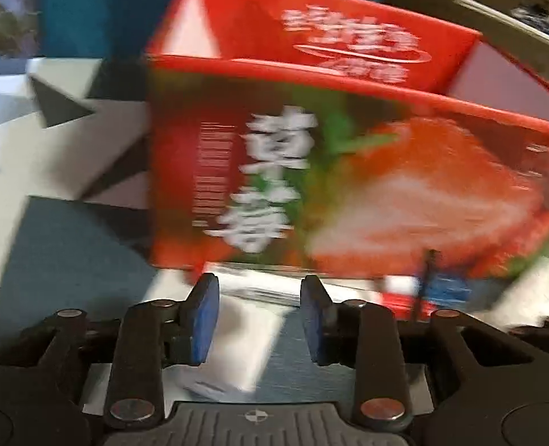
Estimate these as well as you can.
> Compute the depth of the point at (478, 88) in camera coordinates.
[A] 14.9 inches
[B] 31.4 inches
[A]
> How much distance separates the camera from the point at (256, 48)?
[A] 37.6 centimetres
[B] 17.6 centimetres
[A]
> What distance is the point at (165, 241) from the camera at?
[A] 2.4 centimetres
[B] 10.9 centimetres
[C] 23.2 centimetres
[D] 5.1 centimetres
[C]
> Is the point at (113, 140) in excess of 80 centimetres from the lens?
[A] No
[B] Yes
[A]
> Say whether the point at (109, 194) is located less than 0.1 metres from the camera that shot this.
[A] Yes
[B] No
[B]
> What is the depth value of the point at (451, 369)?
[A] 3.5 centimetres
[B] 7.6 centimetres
[B]
